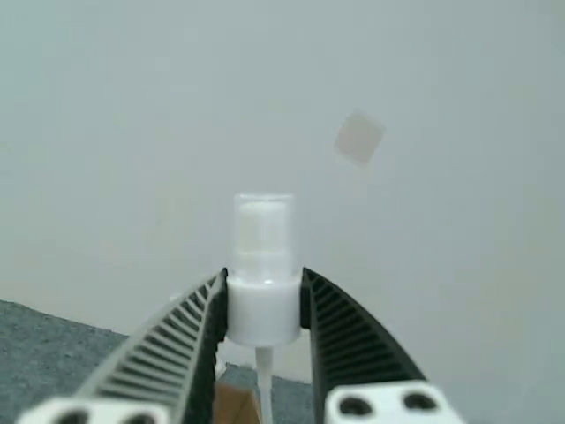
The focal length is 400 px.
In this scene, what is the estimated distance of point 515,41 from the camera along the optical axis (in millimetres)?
576

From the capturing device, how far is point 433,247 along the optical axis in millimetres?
615

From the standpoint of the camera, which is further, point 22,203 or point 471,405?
point 471,405

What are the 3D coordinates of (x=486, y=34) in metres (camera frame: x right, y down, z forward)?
(0.292, -0.254, 0.565)

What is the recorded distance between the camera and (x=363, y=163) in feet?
1.85

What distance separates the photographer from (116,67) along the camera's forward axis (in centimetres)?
46.8

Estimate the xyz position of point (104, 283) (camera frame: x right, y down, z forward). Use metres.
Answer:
(-0.229, 0.090, 0.518)

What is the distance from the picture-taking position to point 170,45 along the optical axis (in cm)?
47.6

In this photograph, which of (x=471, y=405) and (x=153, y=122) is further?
(x=471, y=405)

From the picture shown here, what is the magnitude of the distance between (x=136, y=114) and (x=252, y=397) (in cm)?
35.2

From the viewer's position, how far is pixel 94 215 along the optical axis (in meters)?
0.49

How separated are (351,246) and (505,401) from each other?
1.444ft

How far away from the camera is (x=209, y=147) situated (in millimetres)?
511

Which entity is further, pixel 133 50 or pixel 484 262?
pixel 484 262

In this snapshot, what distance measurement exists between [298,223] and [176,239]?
16.9 centimetres

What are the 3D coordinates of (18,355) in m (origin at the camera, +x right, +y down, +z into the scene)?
(-0.287, 0.155, 0.435)

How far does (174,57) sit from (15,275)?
0.33 metres

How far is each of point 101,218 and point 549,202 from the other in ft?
2.21

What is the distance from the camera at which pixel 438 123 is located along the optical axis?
57.2 cm

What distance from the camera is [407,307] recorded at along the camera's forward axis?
2.052 ft

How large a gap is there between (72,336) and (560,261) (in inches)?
29.61
